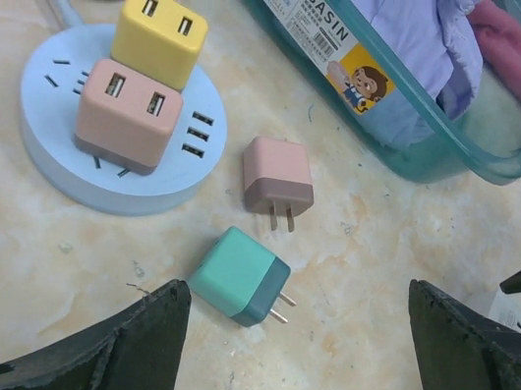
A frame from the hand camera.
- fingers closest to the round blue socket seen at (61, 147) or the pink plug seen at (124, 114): The pink plug
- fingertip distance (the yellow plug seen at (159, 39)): 0.146 metres
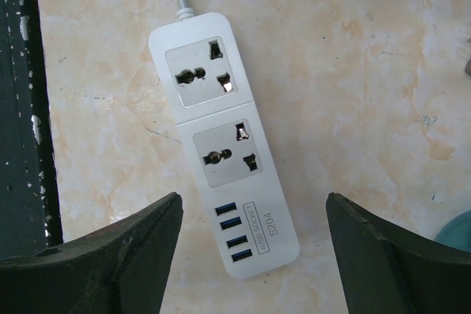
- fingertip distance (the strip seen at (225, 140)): 0.041 metres
